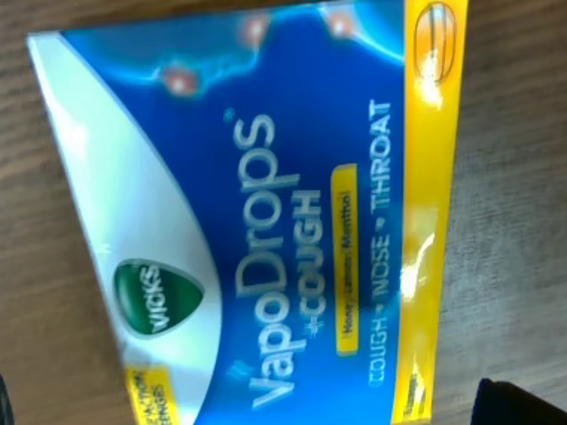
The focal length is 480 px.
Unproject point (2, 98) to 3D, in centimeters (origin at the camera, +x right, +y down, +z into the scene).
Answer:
(-6.6, -2.7, 11.0)

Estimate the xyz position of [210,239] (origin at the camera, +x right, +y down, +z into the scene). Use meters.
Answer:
(-0.015, 0.006, 0.100)

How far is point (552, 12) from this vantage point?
0.123 m

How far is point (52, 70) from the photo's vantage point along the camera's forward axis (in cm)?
8.4

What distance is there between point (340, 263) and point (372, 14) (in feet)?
0.168

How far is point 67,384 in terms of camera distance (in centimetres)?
14.3

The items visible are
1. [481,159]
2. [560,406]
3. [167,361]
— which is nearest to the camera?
[167,361]

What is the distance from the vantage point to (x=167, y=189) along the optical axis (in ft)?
0.311

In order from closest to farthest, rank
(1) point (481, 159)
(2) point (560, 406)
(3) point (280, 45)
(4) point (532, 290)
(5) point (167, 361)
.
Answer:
1. (3) point (280, 45)
2. (5) point (167, 361)
3. (1) point (481, 159)
4. (4) point (532, 290)
5. (2) point (560, 406)

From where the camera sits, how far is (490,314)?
15.8cm

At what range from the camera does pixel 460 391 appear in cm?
17.0

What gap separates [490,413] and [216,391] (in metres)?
0.061

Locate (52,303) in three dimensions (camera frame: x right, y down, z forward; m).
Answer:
(-0.065, 0.026, 0.131)

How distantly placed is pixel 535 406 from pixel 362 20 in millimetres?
73

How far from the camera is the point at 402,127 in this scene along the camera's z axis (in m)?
0.098

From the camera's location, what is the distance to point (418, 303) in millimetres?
118

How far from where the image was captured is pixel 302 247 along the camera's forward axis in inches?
4.12

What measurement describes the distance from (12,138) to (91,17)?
0.035m

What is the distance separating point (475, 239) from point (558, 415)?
74 mm

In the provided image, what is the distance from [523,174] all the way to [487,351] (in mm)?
62

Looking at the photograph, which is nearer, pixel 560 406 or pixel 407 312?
pixel 407 312

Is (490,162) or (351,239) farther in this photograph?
(490,162)

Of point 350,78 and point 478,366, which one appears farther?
point 478,366
